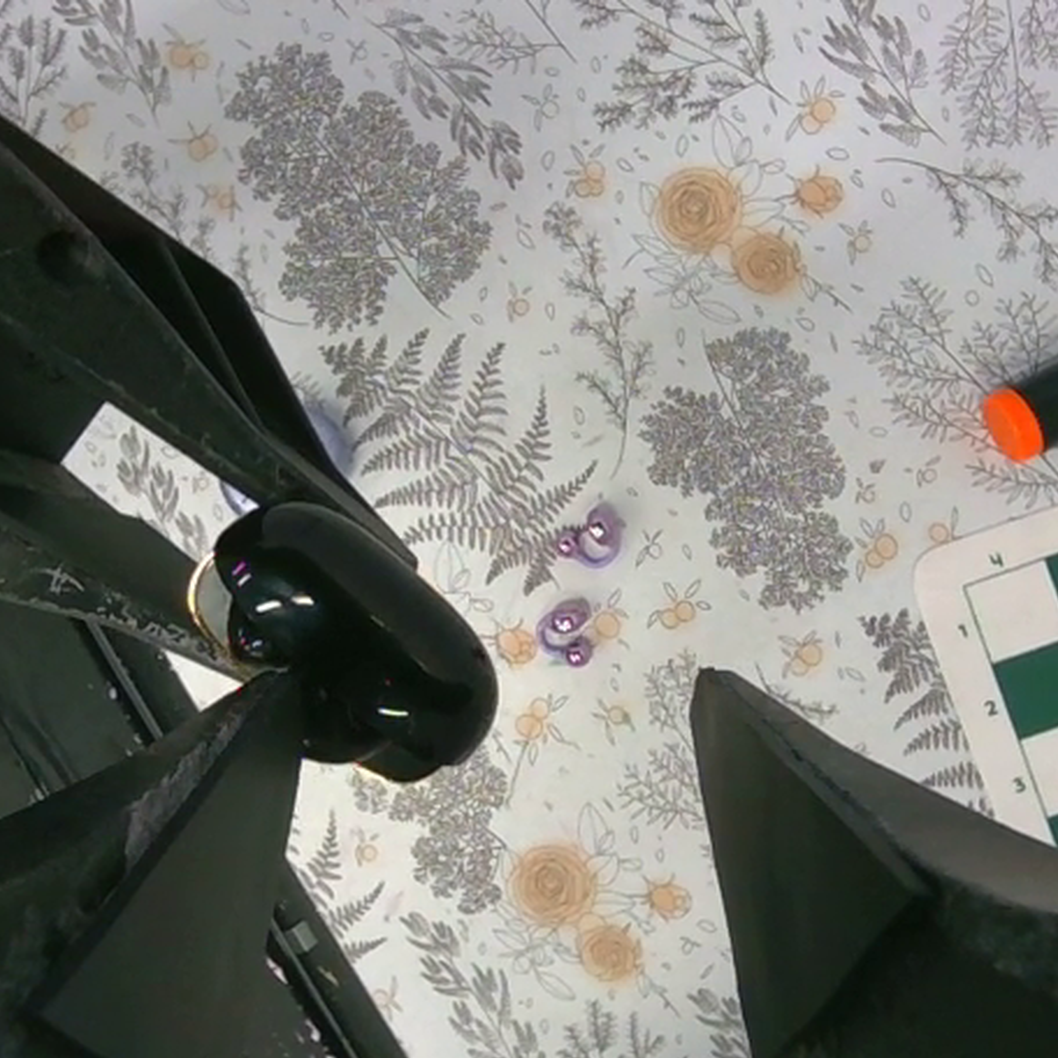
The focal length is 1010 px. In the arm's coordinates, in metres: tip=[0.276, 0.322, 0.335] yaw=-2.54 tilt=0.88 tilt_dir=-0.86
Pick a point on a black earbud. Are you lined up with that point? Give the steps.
Black earbud: pixel (337, 616)
Going straight down, the gripper lands at: (499, 688)
Gap right in the picture ≈ -0.025 m
Gap up in the picture ≈ 0.011 m
Picture right, in the arm's axes = (cos(yaw), sin(yaw)) = (cos(-2.54), sin(-2.54)) = (-0.824, -0.566)
Picture up, in the arm's axes = (-sin(yaw), cos(yaw)) = (0.566, -0.824)
Move = gap right · picture right + gap up · picture up = -0.025 · (-0.824, -0.566) + 0.011 · (0.566, -0.824) = (0.027, 0.005) m
Target = tip + move = (0.276, 0.322) + (0.027, 0.005) = (0.303, 0.327) m
Length of the move = √(0.027² + 0.005²) = 0.027 m
Lined up (within 0.02 m)? 0.027 ≥ 0.02, so no
